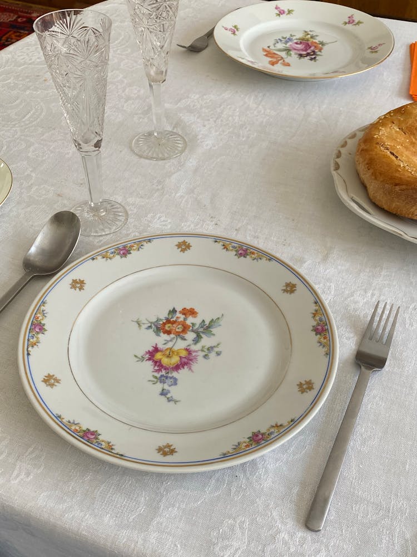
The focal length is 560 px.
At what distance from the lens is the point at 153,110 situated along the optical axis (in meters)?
0.80

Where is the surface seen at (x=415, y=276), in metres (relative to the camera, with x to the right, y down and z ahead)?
(0.23, 0.00, 0.62)

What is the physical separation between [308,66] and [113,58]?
347 millimetres

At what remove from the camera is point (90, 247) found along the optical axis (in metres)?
0.64

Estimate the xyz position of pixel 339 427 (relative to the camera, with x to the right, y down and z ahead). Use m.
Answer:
(0.11, 0.12, 0.47)

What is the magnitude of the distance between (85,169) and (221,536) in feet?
1.39

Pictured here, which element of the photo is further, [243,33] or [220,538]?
[243,33]

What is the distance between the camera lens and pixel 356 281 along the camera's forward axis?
2.01 feet

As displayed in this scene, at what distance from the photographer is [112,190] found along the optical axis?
731 mm

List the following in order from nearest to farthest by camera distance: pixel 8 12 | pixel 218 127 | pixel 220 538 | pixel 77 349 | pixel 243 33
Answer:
1. pixel 220 538
2. pixel 77 349
3. pixel 218 127
4. pixel 243 33
5. pixel 8 12

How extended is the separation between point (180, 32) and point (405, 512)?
942mm

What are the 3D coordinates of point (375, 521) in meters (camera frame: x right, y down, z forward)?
(0.12, 0.18, 0.41)

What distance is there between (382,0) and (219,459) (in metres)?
2.47

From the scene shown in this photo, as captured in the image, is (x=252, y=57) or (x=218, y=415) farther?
(x=252, y=57)

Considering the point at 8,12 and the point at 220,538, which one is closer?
the point at 220,538

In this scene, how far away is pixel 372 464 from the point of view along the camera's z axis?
447 mm

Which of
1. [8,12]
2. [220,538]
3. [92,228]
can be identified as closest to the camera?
[220,538]

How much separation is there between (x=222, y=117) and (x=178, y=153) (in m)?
0.12

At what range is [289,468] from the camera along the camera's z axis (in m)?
0.44

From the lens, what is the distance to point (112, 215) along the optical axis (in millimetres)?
686

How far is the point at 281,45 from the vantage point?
1001mm

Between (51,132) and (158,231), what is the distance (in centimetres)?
28

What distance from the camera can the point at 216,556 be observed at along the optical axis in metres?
0.39
